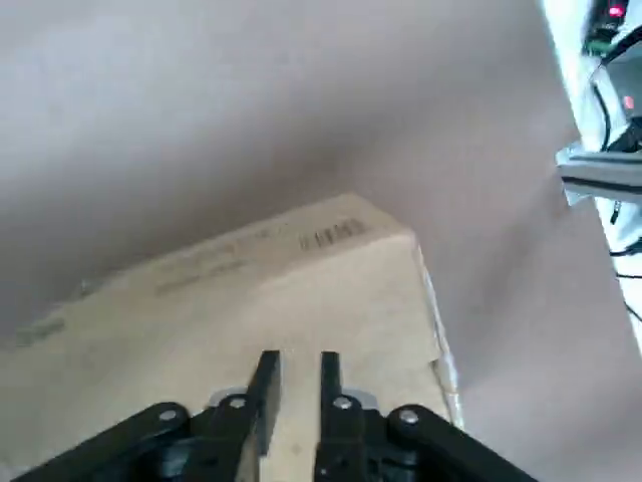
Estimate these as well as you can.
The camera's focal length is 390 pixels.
<question>Gripper needs to face the box at (301,291). What's the shift across and up/down? In mm, please.</question>
<answer>left 9 millimetres and up 3 millimetres</answer>
<question>Report the distance the box at (301,291) lies ahead of the fingertips along the gripper's heading. In mm, please.</question>
<answer>124 millimetres</answer>
